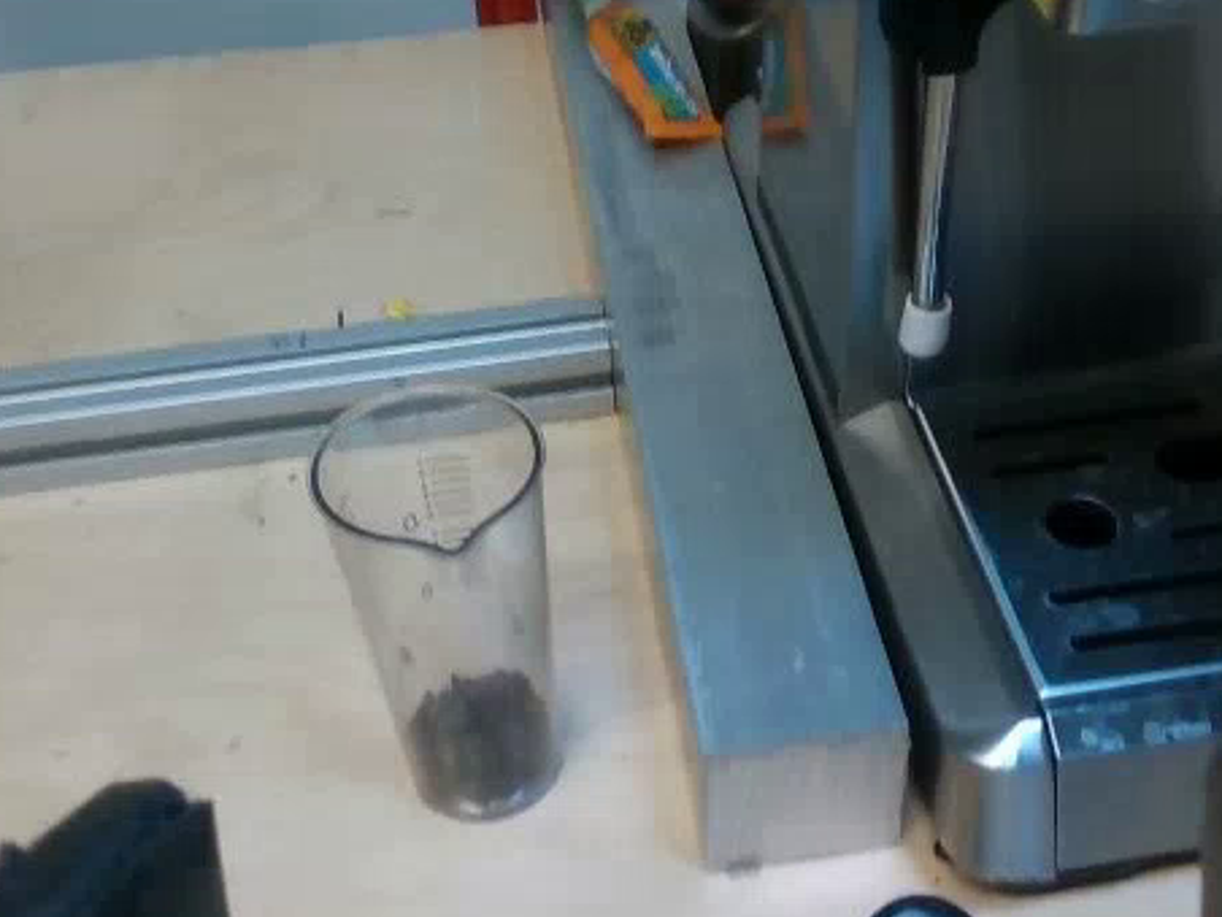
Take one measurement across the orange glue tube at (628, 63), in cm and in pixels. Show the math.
Real size ~ 2.4 cm
Edges: (608, 77), (662, 42)
Size in pixels = sqrt((662 - 608)**2 + (77 - 42)**2) = 64 px
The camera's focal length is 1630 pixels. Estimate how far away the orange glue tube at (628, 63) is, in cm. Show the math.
Depth = focal length * real size / size in pixels = 1630 * 2.4 / 64 = 61.1 cm
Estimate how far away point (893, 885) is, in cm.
41.3
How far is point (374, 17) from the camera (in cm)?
126.2
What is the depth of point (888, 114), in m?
0.41
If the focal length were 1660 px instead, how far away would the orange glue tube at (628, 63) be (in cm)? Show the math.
Depth = focal length * real size / size in pixels = 1660 * 2.4 / 64 = 62.2 cm
